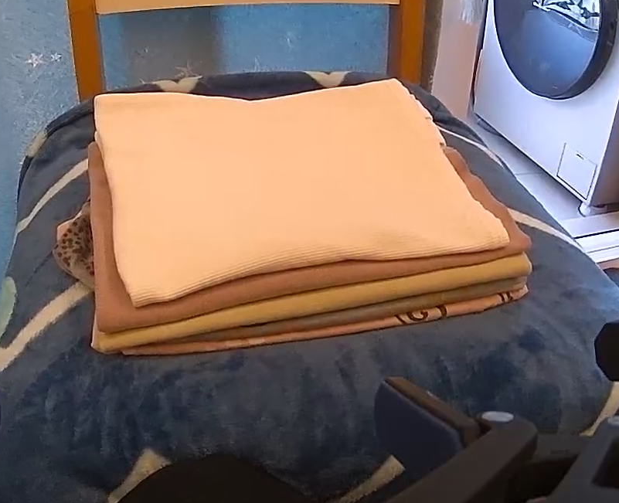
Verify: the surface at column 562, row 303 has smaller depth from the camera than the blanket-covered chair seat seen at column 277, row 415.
no

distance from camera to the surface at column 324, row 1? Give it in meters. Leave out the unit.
0.557

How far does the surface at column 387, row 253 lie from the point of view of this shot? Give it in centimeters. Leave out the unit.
31.0

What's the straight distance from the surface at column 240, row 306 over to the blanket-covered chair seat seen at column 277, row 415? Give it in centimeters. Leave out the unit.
6.0

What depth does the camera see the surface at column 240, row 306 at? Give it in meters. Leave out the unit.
0.297

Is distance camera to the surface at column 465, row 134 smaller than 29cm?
no

